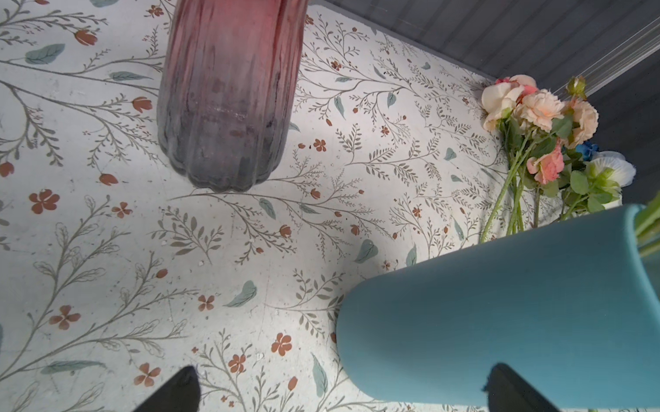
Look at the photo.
Query: What distance is there between the surface at (273, 294) and the surface at (444, 363)? (in cm) Leave out the unit.
Result: 14.8
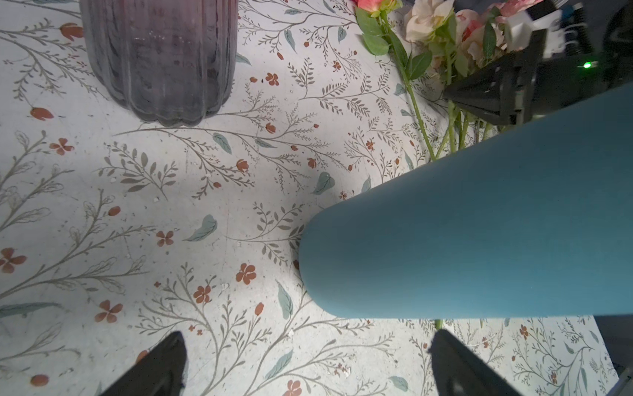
Query: What distance is there between the surface at (433, 35) and the surface at (459, 76)? (in cm) Leave out the unit.
Result: 8.4
